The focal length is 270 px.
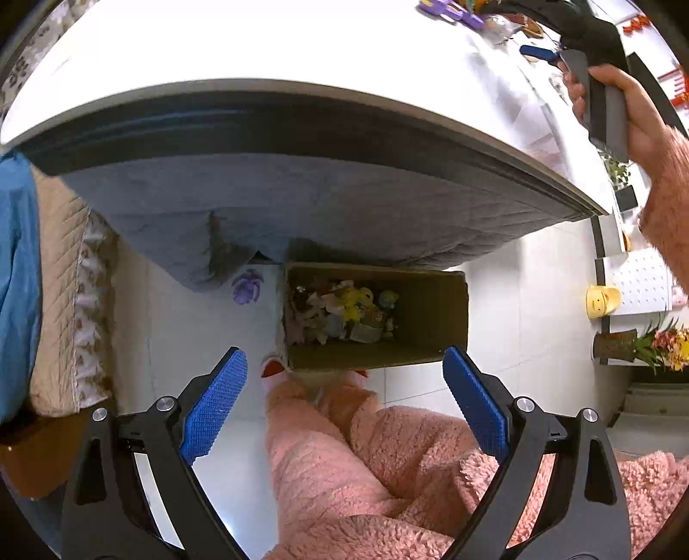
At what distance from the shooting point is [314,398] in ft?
2.43

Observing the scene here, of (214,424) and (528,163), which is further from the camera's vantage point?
(528,163)

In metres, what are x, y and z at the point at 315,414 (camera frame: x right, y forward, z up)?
(-0.072, 0.566, -0.315)

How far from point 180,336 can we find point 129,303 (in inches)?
8.37

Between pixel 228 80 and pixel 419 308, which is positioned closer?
pixel 228 80

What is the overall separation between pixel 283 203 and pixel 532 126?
0.879ft

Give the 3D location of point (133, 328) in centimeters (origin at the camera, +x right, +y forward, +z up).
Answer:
(-66.6, 62.0, -15.3)

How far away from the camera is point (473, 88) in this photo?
0.15 metres

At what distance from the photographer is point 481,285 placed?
103.2 cm

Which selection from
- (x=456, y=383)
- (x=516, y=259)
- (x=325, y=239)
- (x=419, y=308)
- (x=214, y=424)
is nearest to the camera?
(x=214, y=424)

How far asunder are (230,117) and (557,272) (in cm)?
181.0

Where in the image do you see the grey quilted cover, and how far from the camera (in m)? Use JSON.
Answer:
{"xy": [301, 206], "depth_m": 0.281}

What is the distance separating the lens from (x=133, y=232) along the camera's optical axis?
271mm

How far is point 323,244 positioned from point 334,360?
23.7 centimetres

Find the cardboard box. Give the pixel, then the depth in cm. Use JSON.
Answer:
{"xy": [424, 318], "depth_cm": 68.2}

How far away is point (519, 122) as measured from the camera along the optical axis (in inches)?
6.49

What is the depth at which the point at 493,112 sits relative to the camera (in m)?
0.15

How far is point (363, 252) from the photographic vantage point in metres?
0.50

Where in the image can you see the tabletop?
[258,51]

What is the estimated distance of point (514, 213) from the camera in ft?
0.96
